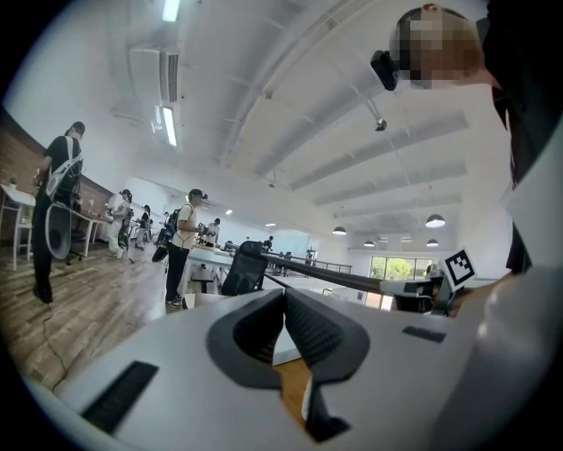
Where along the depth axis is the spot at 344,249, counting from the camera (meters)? approximately 5.67 m
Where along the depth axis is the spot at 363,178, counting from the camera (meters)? approximately 3.58 m
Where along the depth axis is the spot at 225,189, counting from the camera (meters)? approximately 3.90 m
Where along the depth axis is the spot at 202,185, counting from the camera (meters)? approximately 3.53 m
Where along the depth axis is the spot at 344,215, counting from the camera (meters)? approximately 5.35 m
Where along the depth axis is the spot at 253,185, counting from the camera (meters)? approximately 4.36 m
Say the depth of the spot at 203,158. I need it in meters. approximately 3.51 m
